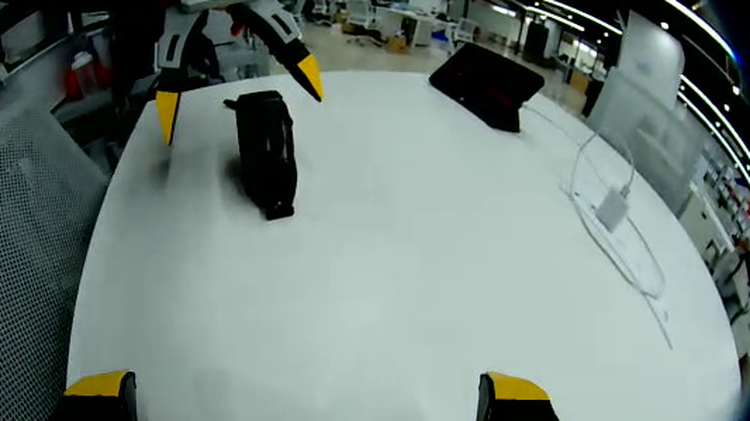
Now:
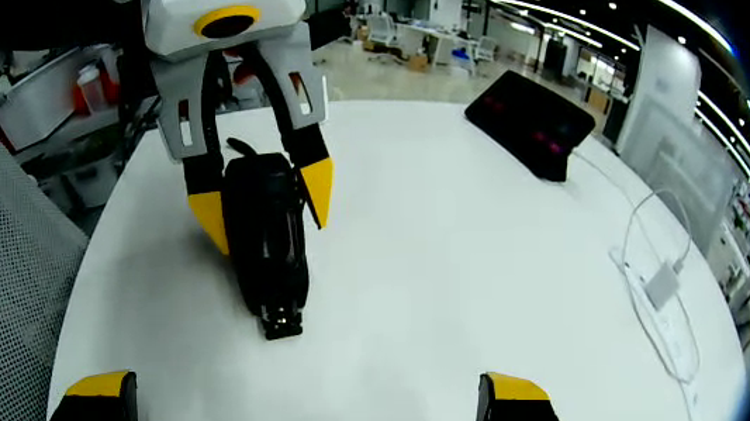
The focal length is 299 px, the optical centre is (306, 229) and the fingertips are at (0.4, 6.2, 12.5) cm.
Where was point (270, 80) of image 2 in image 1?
[258, 22]
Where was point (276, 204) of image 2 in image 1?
[275, 118]
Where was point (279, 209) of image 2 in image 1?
[277, 121]
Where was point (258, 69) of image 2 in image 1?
[247, 20]
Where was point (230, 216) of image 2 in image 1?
[241, 127]
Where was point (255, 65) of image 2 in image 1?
[245, 18]
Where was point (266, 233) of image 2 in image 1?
[268, 135]
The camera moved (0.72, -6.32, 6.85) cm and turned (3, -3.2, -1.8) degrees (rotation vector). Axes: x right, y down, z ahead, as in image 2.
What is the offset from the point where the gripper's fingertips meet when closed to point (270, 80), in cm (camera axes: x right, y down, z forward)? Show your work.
Match in image 1: (258, 22)
Lens distortion: too large to triangulate
Depth ≈ 15.8 cm
Right of the camera ≈ -2.0 cm
Down from the camera ≈ -8.6 cm
Offset = (right, down, depth) − fingertips = (-2.0, -8.6, 15.8) − (0.4, 6.2, 12.5) = (-2.4, -14.8, 3.3) cm
Between the fingers? no
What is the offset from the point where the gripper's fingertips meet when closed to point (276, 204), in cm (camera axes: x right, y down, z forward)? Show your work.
Match in image 1: (275, 118)
Lens distortion: too large to triangulate
Depth ≈ 15.8 cm
Right of the camera = (x − centre x) × depth ÷ focal length = (276 − 306) × 15.8 ÷ 299 = -1.6 cm
Down from the camera = (y − centre y) × depth ÷ focal length = (204 − 229) × 15.8 ÷ 299 = -1.3 cm
Offset = (right, down, depth) − fingertips = (-1.6, -1.3, 15.8) − (0.4, 6.2, 12.5) = (-2.0, -7.5, 3.3) cm
Between the fingers? no
